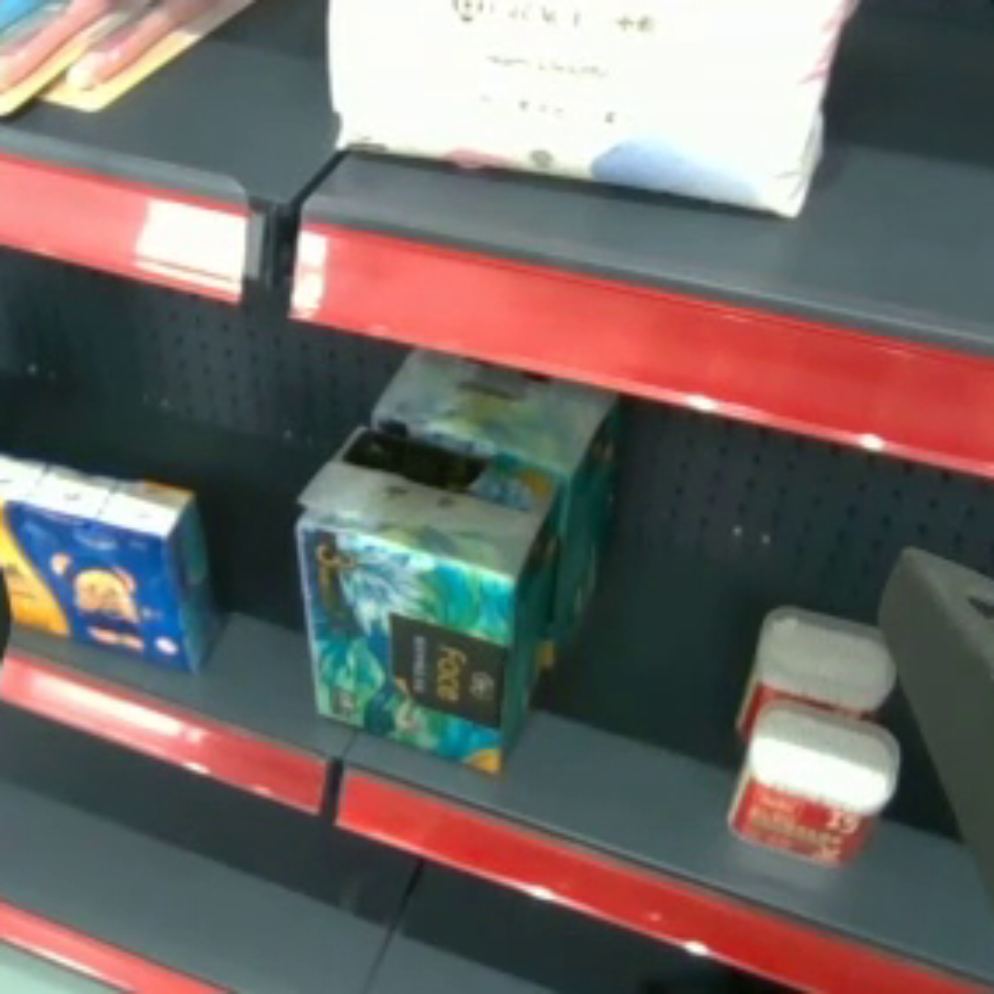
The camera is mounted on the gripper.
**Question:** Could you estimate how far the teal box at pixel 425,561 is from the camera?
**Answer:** 24.3 inches

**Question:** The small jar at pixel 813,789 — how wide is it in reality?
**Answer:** 3.1 inches

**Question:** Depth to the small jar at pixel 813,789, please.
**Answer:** 25.9 inches

